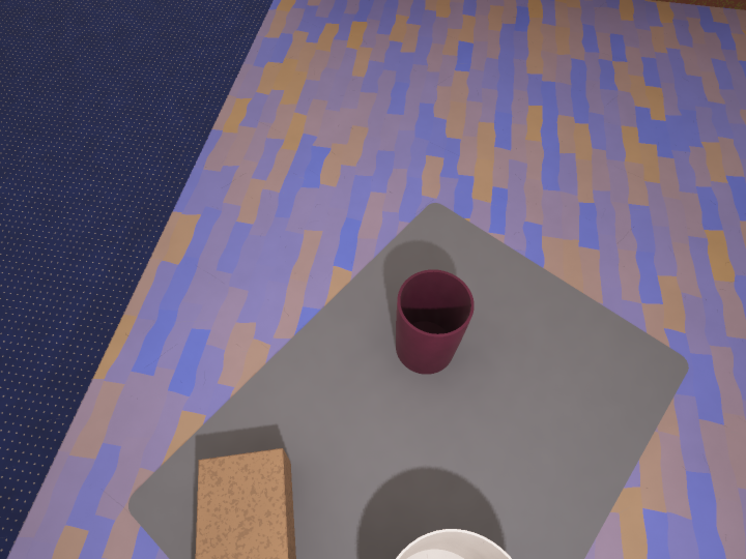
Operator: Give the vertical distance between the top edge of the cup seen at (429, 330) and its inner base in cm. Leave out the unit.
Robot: 9
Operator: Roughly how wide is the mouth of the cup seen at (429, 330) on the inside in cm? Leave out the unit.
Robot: 6
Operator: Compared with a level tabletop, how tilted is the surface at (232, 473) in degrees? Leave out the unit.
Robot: 0
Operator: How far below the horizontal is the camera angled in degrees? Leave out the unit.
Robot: 59
